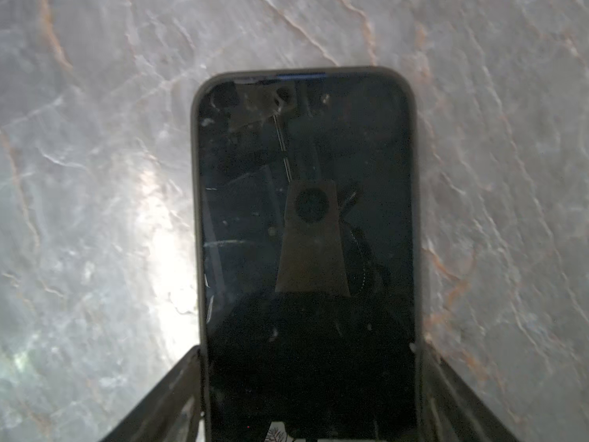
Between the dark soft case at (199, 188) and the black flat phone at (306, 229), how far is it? Around 1.6 inches.
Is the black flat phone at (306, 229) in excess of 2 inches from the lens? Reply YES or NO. YES
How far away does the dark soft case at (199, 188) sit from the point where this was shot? Approximately 3.7 inches.
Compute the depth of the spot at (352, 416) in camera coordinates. Estimated at 3.7 inches.
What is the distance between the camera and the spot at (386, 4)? The spot at (386, 4) sits about 3.7 inches away.
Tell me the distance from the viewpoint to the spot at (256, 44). The spot at (256, 44) sits about 3.8 inches away.
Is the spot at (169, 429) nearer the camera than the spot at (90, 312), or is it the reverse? Going with the spot at (169, 429).
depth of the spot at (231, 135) The spot at (231, 135) sits about 3.6 inches away.
